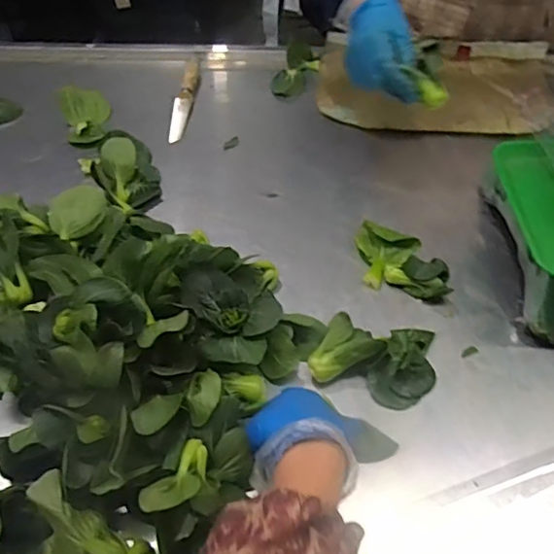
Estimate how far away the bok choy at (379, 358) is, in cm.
61.6
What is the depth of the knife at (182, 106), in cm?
92.5
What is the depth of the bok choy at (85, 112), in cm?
90.4
